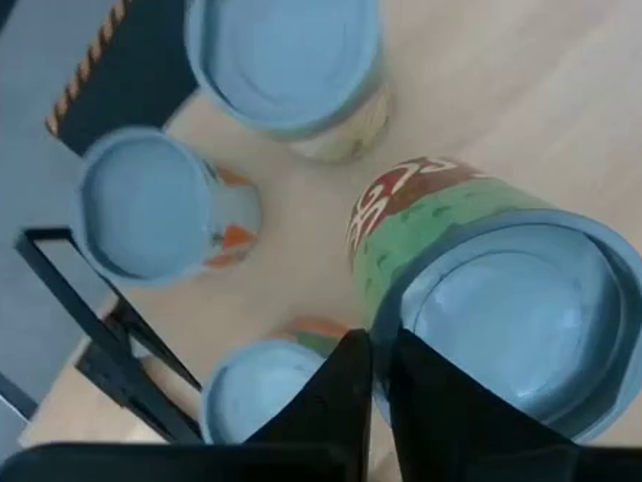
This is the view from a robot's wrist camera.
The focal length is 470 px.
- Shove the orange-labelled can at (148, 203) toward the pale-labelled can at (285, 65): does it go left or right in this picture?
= right
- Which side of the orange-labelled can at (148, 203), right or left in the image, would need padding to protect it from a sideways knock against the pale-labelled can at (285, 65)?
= right
